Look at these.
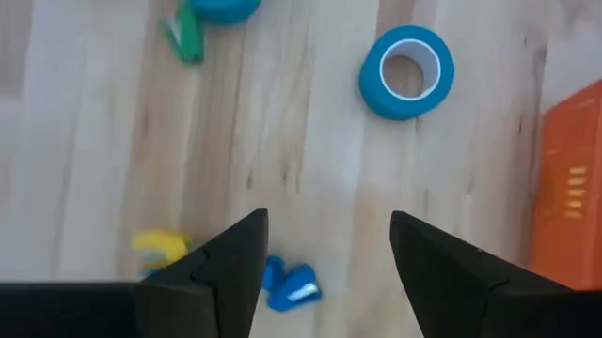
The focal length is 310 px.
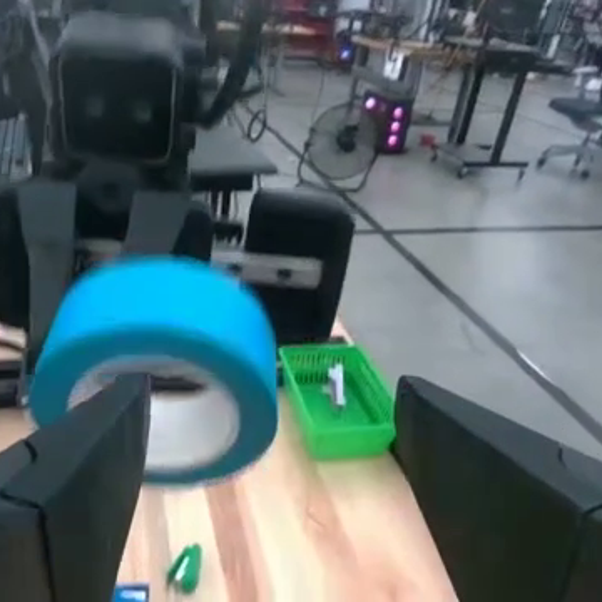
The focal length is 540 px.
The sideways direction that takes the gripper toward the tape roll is left.
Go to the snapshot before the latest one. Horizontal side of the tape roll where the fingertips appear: left
